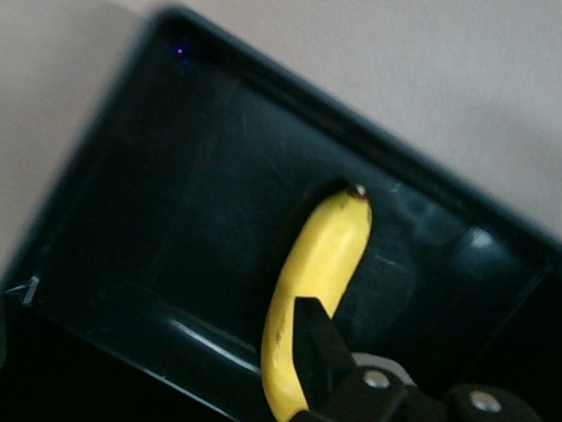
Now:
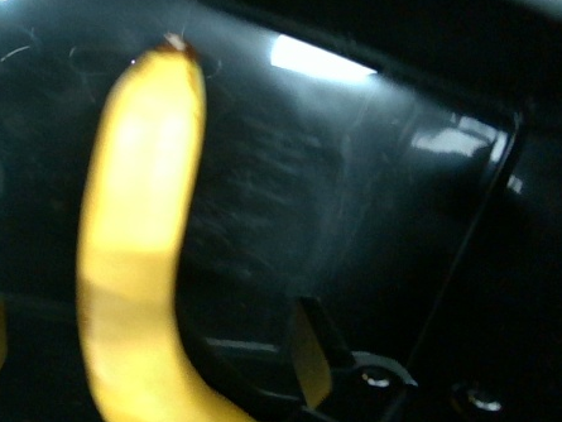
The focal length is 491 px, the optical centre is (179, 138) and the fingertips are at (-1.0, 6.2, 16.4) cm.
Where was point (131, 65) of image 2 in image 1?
[333, 198]
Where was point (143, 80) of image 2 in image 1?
[342, 211]
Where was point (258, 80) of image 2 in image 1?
[395, 212]
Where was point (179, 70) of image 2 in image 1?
[363, 209]
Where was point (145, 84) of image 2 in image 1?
[344, 214]
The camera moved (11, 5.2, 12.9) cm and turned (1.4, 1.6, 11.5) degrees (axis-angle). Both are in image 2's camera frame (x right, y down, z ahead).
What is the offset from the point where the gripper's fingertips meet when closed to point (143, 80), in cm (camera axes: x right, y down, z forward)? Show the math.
In image 1: (342, 211)
Lens distortion: small
Corrected for the turn = (342, 211) rotated by (-1.4, -1.6, -11.5) degrees = (340, 190)
Disparity in x = 340 - 143 = 197 px
Pixels from centre = 340 - 179 = 161 px
Depth = (focal length · move right - pixels from centre · move ahead) / disparity = (491 · 11 - 161 · 12.9) / 197 = (5401 - 2076.9) / 197 = 3324.1 / 197 = 16.9 cm
Right of the camera = (x - centre x) · depth / focal length = (143 - 179) · 16.9 / 491 = -1.2 cm
Down from the camera = (y - centre y) · depth / focal length = (80 - 138) · 16.9 / 491 = -2.0 cm
Offset = (right, down, depth) - fingertips = (-1.2, -2.0, 16.9) - (-1.0, 6.2, 16.4) = (-0.2, -8.2, 0.5) cm
If I closed now, would that point be between the fingertips? no
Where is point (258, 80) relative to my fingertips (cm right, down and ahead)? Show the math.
In image 1: (395, 212)
Lens distortion: small
Corrected for the turn = (395, 212) rotated by (-1.4, -1.6, -11.5) degrees = (391, 180)
Disparity in x = 391 - 258 = 133 px
Pixels from centre = 391 - 179 = 212 px
Depth = (focal length · move right - pixels from centre · move ahead) / disparity = (491 · 11 - 212 · 12.9) / 133 = (5401 - 2734.8) / 133 = 2666.2 / 133 = 20.0 cm
Right of the camera = (x - centre x) · depth / focal length = (258 - 179) · 20.0 / 491 = 3.2 cm
Down from the camera = (y - centre y) · depth / focal length = (80 - 138) · 20.0 / 491 = -2.4 cm
Offset = (right, down, depth) - fingertips = (3.2, -2.4, 20.0) - (-1.0, 6.2, 16.4) = (4.2, -8.6, 3.6) cm
If I closed now, would that point be between the fingertips? no
